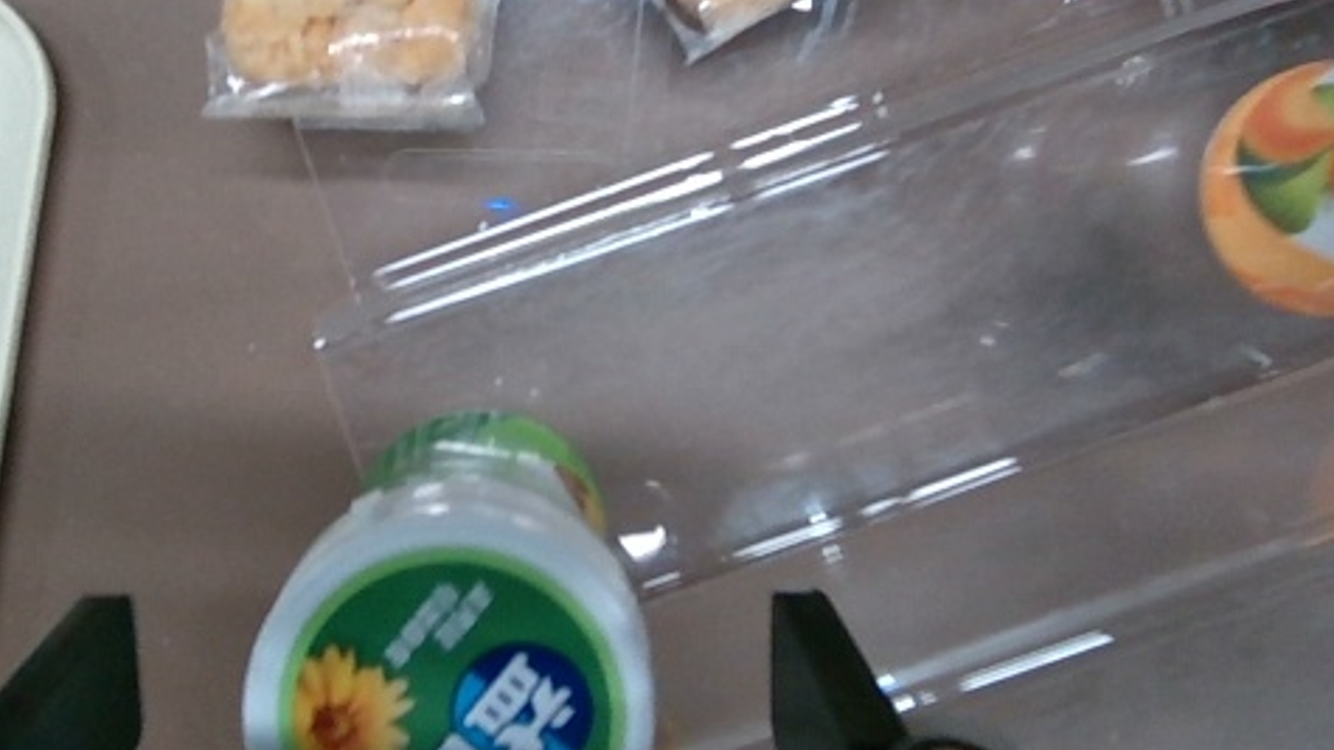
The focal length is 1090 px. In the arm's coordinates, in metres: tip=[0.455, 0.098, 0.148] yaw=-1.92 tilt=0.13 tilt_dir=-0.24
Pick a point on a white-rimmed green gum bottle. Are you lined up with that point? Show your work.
White-rimmed green gum bottle: at (459, 695)
Going straight down, the gripper lands at: (464, 603)
Offset right in the picture ≈ 0.001 m
Offset up in the picture ≈ -0.007 m
Picture right, in the arm's axes = (cos(yaw), sin(yaw)) = (cos(-1.92), sin(-1.92)) = (-0.342, -0.940)
Picture up, in the arm's axes = (-sin(yaw), cos(yaw)) = (0.940, -0.342)
Move = offset right × picture right + offset up × picture up = 0.001 × (-0.342, -0.940) + (-0.007) × (0.940, -0.342) = (-0.007, 0.001) m
Goal = tip + move = (0.455, 0.098) + (-0.007, 0.001) = (0.448, 0.099) m
Length of the move = √((-0.007)² + 0.001²) = 0.007 m
Lined up (within 0.02 m)? 0.007 < 0.02, so yes
